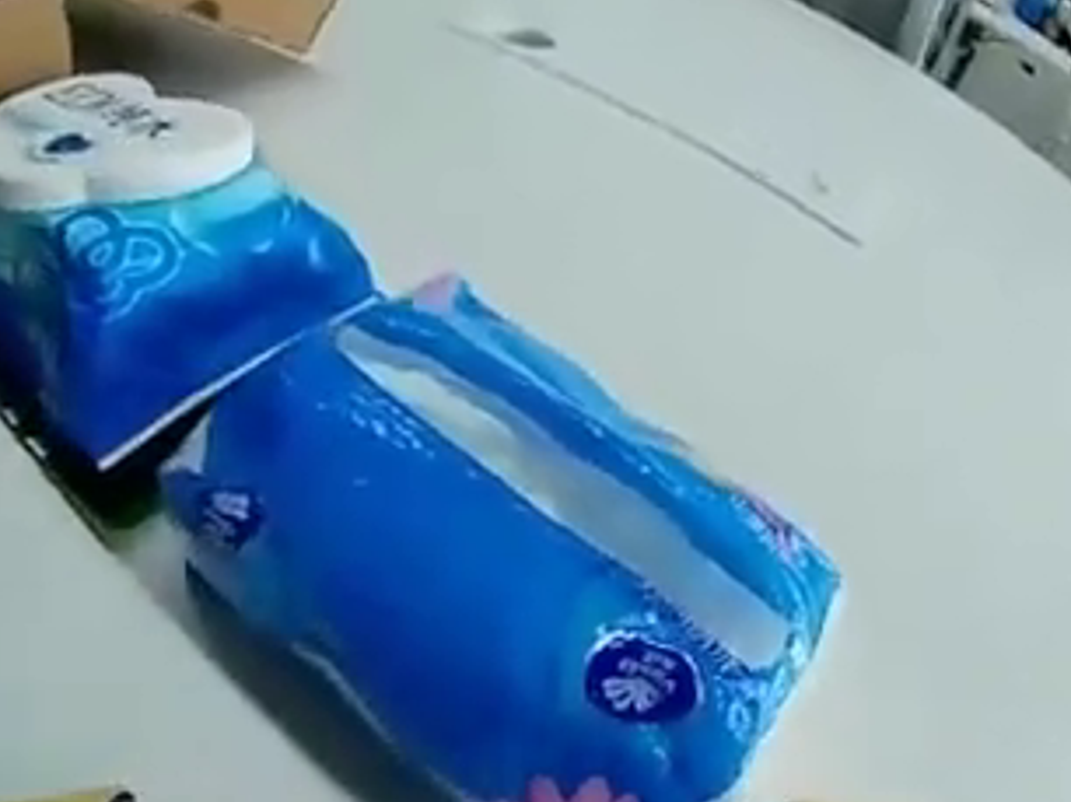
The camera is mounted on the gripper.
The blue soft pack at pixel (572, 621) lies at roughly 12.4 centimeters from the camera.
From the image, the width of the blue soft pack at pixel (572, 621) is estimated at 8.0 centimeters.
